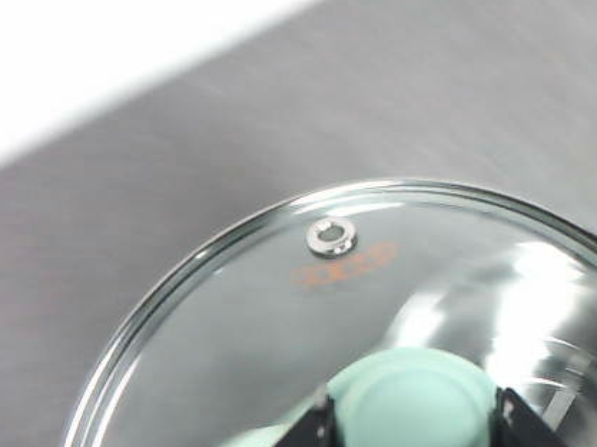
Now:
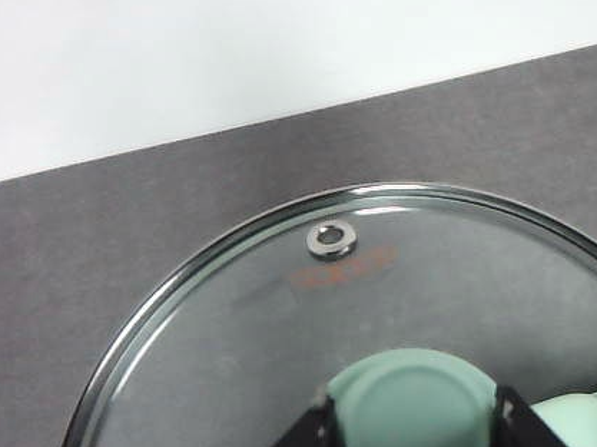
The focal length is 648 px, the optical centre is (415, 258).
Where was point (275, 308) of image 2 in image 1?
moved
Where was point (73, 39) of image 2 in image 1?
out of view
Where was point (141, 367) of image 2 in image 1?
moved
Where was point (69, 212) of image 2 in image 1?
out of view
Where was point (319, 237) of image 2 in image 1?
moved
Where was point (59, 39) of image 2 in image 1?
out of view
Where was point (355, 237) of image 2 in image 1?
moved
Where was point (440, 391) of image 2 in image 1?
moved
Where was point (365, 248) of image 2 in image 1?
moved
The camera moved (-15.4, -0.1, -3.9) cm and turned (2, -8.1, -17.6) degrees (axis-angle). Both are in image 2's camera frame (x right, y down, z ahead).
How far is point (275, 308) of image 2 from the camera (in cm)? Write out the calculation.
In image 1: it moved, so can't triangulate
Depth by eye: about 17.8 cm
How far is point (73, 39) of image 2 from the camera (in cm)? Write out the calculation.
In image 1: out of view, so can't triangulate
Depth by eye: about 43.3 cm
